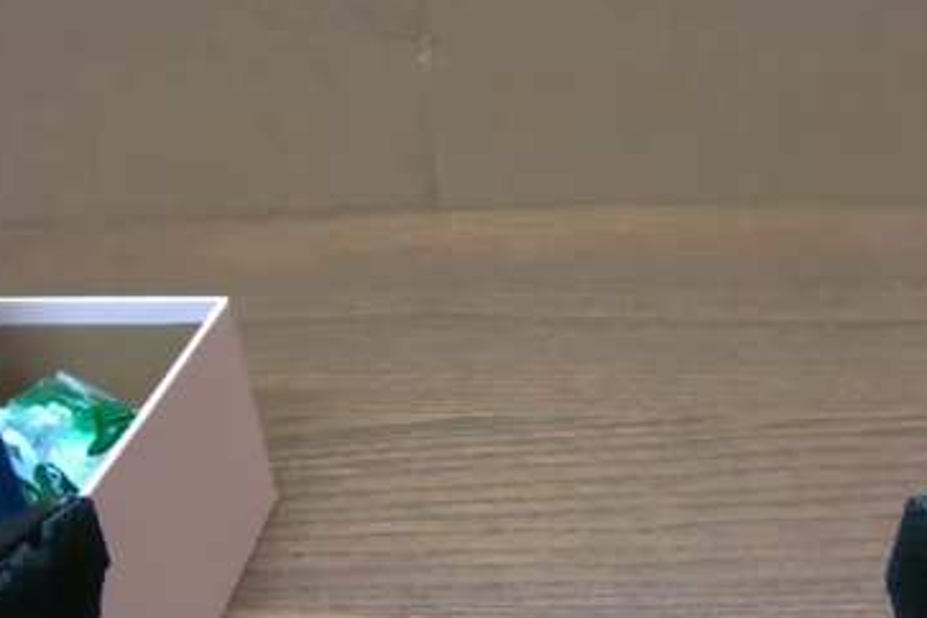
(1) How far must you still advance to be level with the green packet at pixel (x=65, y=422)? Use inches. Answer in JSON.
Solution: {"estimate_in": 6.1}
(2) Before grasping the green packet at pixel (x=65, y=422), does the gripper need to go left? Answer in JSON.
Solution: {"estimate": true}
